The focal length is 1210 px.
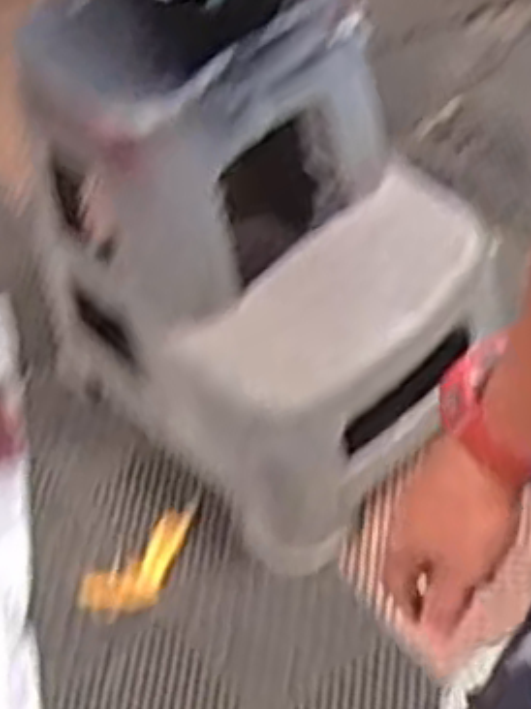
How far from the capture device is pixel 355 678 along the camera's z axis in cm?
145.1

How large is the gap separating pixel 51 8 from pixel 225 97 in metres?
0.200

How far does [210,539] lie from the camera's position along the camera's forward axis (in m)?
1.544

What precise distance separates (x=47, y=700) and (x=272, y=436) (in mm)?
426

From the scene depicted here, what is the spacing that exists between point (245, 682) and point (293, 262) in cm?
50.9

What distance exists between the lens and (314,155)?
5.637 feet

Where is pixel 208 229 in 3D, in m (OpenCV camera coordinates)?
(-0.062, -0.137, 1.328)

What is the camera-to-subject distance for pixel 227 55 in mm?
1207

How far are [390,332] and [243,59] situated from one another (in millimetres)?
359

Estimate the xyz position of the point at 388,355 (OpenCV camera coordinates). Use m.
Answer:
(0.142, 0.001, 1.384)

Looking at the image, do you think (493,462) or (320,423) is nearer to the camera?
(493,462)

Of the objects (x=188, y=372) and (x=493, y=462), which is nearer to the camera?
(x=493, y=462)

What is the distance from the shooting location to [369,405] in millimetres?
1407

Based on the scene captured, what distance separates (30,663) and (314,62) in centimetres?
78.6

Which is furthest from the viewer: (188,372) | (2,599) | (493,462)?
(2,599)

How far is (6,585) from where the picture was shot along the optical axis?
59.99 inches

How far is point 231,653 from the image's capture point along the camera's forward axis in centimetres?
148.0

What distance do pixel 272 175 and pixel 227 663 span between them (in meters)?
0.674

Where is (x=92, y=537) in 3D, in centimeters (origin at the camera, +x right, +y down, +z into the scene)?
(-22.2, 23.5, 156.6)

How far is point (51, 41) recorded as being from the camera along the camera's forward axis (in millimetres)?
1217

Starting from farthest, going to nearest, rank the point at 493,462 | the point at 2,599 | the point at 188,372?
the point at 2,599 → the point at 188,372 → the point at 493,462

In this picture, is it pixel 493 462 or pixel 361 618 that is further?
pixel 361 618

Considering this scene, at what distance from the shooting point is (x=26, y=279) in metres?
1.747
